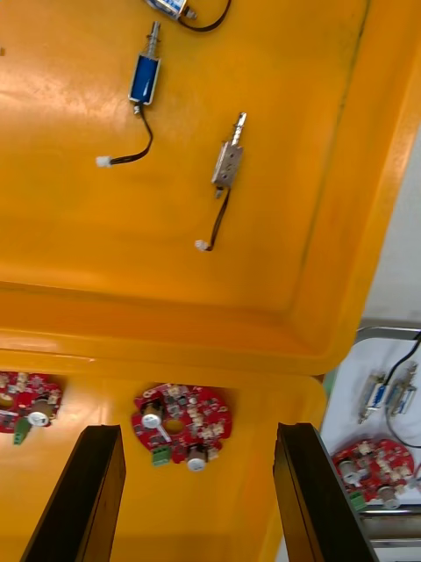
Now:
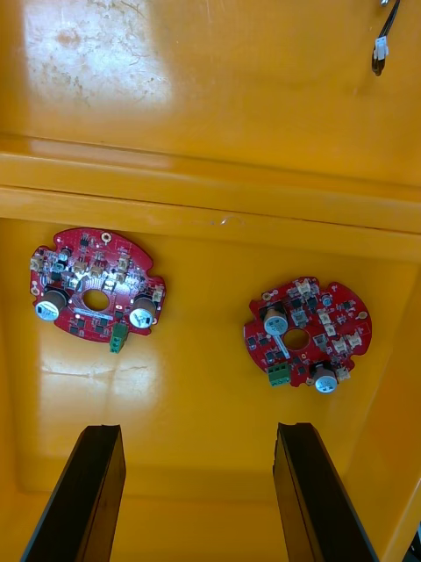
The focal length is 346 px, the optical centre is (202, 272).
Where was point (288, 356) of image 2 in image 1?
[168, 440]
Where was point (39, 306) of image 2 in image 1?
out of view
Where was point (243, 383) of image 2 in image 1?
[134, 461]
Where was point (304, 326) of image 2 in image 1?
[178, 417]
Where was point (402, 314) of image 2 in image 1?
[259, 404]
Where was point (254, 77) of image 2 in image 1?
[129, 236]
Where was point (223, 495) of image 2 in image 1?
[122, 559]
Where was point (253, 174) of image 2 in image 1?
[122, 315]
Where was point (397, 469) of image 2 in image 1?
[254, 533]
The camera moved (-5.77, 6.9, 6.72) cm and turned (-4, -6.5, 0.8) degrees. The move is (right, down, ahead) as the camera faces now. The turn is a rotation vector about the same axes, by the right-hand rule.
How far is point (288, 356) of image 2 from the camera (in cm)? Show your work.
Match in image 1: (168, 440)
Lens distortion: small
Corrected for the turn = (168, 440) rotated by (4, 6.5, -0.8) degrees = (210, 411)
Disparity in x = 210 - 288 = -78 px
Pixels from centre = 210 - 202 = 8 px
Depth = (focal length · move right - pixels from centre · move ahead) / disparity = (346 · (-5.77) - 8 · 6.72) / (-78) = (-1996.42 - 53.76) / (-78) = -2050.18 / (-78) = 26.3 cm
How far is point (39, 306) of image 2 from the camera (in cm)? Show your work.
Match in image 1: out of view, so can't triangulate
Depth by eye ≈ 22.7 cm
